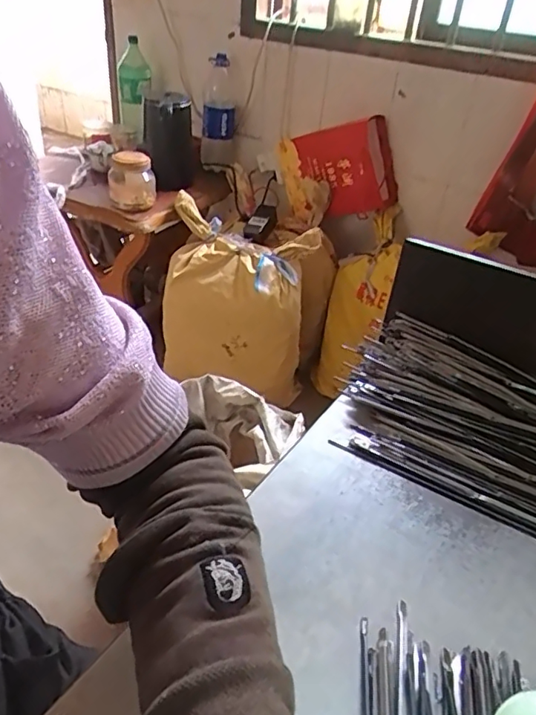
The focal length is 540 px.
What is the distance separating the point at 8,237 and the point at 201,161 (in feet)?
4.65

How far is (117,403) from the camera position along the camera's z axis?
229 millimetres

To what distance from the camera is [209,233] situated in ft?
4.26

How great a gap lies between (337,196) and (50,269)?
1.24m

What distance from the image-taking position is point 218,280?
4.291ft

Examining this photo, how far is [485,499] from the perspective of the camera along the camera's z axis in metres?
0.38

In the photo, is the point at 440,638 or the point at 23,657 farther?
the point at 23,657

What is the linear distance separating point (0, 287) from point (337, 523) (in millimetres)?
256

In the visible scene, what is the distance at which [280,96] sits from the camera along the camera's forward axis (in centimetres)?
135.1

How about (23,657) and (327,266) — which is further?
(327,266)

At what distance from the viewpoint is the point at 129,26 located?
4.624 ft

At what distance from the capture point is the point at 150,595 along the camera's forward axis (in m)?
0.22

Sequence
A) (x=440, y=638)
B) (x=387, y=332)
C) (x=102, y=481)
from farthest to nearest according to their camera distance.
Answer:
1. (x=387, y=332)
2. (x=440, y=638)
3. (x=102, y=481)

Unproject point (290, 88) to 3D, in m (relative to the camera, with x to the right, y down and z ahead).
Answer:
(0.055, -0.655, 1.311)

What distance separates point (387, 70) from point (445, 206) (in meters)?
0.37

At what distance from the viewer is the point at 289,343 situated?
1308 mm

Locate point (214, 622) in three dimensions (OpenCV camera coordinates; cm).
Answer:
(-2.0, 9.8, 19.8)

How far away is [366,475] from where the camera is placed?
15.43 inches

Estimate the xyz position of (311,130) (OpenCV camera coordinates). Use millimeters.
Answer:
(106, -554, 1311)

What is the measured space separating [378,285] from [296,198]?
311 millimetres

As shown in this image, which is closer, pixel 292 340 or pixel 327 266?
pixel 292 340

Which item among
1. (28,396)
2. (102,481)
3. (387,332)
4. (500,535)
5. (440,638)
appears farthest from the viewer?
(387,332)

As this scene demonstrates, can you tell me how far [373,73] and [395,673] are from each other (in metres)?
1.13
